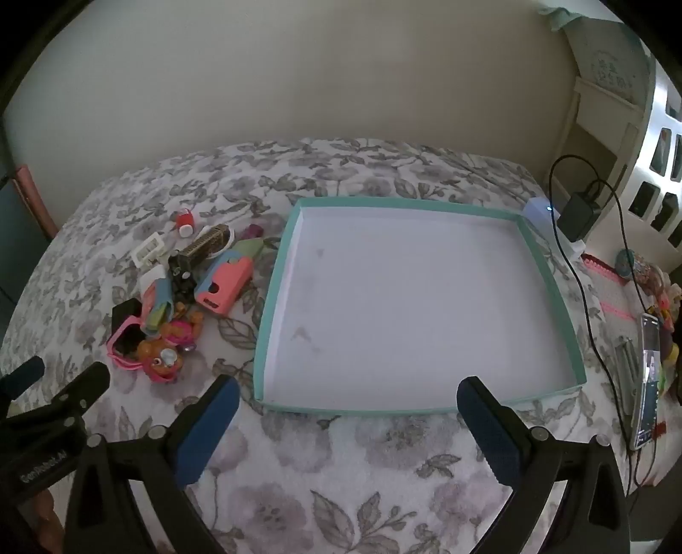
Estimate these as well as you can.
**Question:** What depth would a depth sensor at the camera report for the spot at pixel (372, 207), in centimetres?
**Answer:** I'd estimate 30.0cm.

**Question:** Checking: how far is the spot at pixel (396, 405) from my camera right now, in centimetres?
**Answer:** Somewhere near 19.3cm.

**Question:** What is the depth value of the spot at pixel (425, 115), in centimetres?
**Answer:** It's 43.2cm away.

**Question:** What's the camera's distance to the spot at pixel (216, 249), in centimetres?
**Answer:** It's about 27.4cm away.

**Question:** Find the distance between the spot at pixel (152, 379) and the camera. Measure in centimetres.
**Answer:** About 18.4cm.

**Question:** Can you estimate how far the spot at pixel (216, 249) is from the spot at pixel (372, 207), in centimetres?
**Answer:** I'd say 19.1cm.

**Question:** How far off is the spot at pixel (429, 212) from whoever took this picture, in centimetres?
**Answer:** About 30.0cm.

